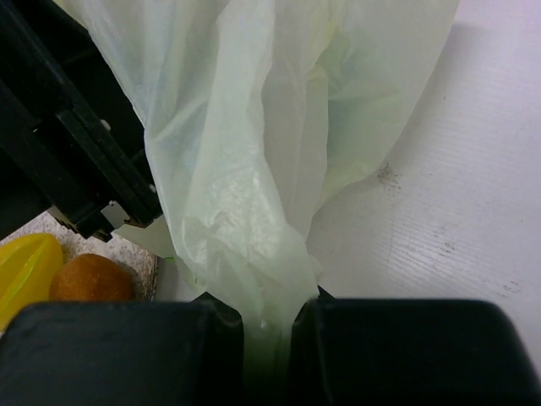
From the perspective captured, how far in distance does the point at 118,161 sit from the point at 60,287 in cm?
18.7

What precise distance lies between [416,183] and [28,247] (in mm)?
327

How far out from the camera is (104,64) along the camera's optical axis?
0.126 m

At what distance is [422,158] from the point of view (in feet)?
0.721

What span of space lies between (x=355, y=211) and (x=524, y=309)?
0.107m

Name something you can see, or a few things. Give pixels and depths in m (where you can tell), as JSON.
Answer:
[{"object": "bag", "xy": [254, 127]}, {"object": "orange fruit", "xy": [89, 279], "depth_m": 0.246}]

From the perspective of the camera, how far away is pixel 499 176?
0.199 meters

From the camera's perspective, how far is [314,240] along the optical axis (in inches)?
9.24

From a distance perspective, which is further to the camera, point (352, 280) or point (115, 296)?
point (115, 296)

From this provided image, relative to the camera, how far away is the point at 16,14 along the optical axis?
97 mm

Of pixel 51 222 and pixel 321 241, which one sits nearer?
pixel 321 241

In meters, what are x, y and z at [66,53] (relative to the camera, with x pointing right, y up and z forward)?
(-0.070, 0.052, 0.115)

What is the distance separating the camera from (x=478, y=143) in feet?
0.684

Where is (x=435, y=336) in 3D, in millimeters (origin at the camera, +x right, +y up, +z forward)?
(17, -14, 34)

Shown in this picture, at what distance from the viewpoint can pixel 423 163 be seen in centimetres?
21.9

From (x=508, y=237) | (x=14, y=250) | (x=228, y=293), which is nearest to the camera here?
(x=228, y=293)

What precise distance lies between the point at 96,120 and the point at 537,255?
0.226 metres

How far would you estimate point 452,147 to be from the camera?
0.702ft
